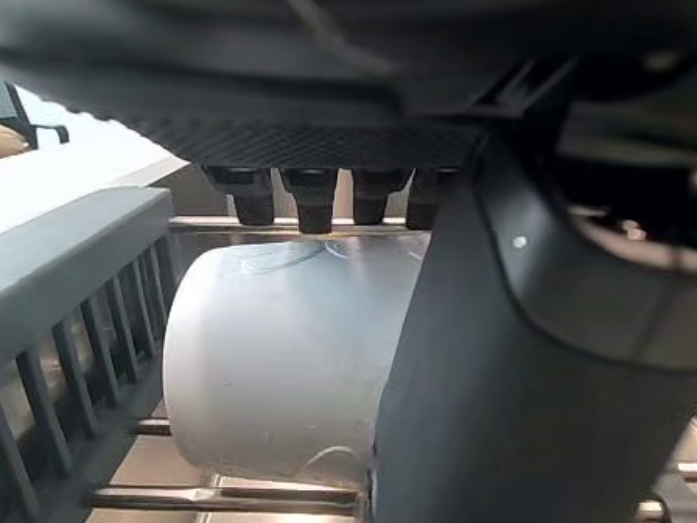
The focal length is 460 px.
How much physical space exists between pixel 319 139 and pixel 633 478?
5.8 cm

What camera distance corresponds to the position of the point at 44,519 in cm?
11.0

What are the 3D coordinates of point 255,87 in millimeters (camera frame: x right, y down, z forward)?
(-11, -20, 54)

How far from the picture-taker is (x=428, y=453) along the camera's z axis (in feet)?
0.203

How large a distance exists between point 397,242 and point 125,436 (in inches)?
4.21

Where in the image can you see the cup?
[277,372]

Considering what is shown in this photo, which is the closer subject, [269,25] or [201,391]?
[269,25]

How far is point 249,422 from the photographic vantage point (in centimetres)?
10.0

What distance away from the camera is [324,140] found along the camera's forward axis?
0.069 meters

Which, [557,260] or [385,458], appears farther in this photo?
[385,458]

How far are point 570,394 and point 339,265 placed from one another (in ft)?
0.221

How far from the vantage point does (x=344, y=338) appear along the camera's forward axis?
0.324 ft

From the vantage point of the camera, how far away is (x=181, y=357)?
0.104 m

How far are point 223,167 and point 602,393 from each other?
7.6 cm

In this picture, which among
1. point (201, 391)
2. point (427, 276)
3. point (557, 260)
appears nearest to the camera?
point (557, 260)

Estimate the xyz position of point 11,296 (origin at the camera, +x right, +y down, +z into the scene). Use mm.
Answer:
(-77, 8, 106)

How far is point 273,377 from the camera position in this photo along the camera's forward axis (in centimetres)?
10.1

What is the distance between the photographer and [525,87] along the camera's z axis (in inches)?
2.03
